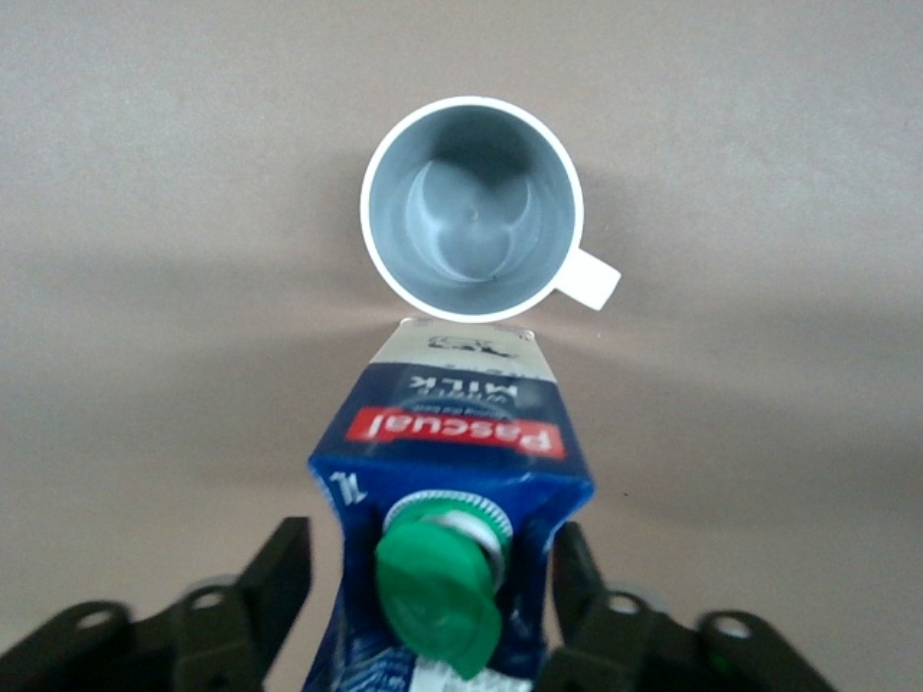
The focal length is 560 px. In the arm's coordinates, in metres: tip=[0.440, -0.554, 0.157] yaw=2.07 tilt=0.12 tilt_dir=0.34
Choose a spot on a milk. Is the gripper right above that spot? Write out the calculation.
Milk: at (446, 462)
Going straight down, the gripper lands at: (430, 563)
Gap right in the image ≈ 0.006 m
Gap up in the image ≈ 0.041 m
Image right, in the arm's axes = (cos(yaw), sin(yaw)) = (cos(2.07), sin(2.07)) = (-0.479, 0.878)
Image up, in the arm's axes = (-sin(yaw), cos(yaw)) = (-0.878, -0.479)
Move = gap right × image right + gap up × image up = 0.006 × (-0.479, 0.878) + 0.041 × (-0.878, -0.479) = (-0.039, -0.014) m
New position = tip + move = (0.440, -0.554) + (-0.039, -0.014) = (0.401, -0.568) m
Distance to move = √((-0.039)² + (-0.014)²) = 0.041 m
Lined up (within 0.02 m)? 0.041 ≥ 0.02, so no
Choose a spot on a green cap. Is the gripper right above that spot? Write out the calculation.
Green cap: at (440, 590)
Going straight down, the gripper lands at: (430, 563)
Gap right in the image ≈ 0.005 m
Gap up in the image ≈ 0.015 m, after correcting for the viewing angle (in raw pixels, the point is below the landing spot)
Image right, in the arm's axes = (cos(yaw), sin(yaw)) = (cos(2.07), sin(2.07)) = (-0.479, 0.878)
Image up, in the arm's axes = (-sin(yaw), cos(yaw)) = (-0.878, -0.479)
Move = gap right × image right + gap up × image up = 0.005 × (-0.479, 0.878) + 0.015 × (-0.878, -0.479) = (-0.016, -0.003) m
New position = tip + move = (0.440, -0.554) + (-0.016, -0.003) = (0.424, -0.557) m
Distance to move = √((-0.016)² + (-0.003)²) = 0.016 m
Lined up (within 0.02 m)? 0.016 < 0.02, so yes
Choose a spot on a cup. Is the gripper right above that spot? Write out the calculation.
Cup: at (473, 209)
Going straight down, the gripper lands at: (430, 563)
Gap right in the image ≈ 0.013 m
Gap up in the image ≈ 0.107 m
Image right, in the arm's axes = (cos(yaw), sin(yaw)) = (cos(2.07), sin(2.07)) = (-0.479, 0.878)
Image up, in the arm's axes = (-sin(yaw), cos(yaw)) = (-0.878, -0.479)
Move = gap right × image right + gap up × image up = 0.013 × (-0.479, 0.878) + 0.107 × (-0.878, -0.479) = (-0.100, -0.040) m
New position = tip + move = (0.440, -0.554) + (-0.100, -0.040) = (0.340, -0.594) m
Distance to move = √((-0.100)² + (-0.040)²) = 0.108 m
Lined up (within 0.02 m)? 0.108 ≥ 0.02, so no
